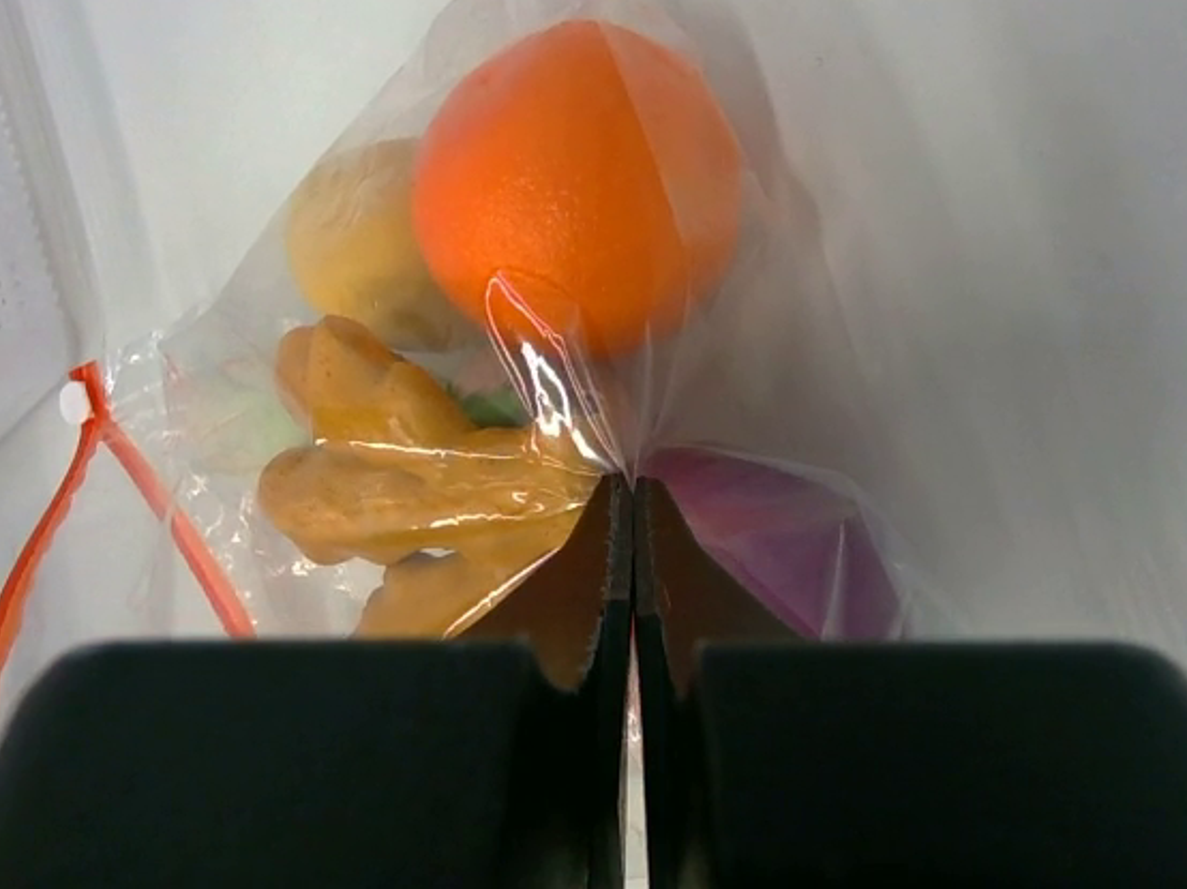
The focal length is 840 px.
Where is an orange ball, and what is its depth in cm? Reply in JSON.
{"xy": [579, 163], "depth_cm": 16.1}
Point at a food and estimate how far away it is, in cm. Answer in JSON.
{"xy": [356, 260], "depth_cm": 20.6}
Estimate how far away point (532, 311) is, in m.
0.164
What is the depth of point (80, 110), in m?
0.388
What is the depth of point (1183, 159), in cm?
16.8
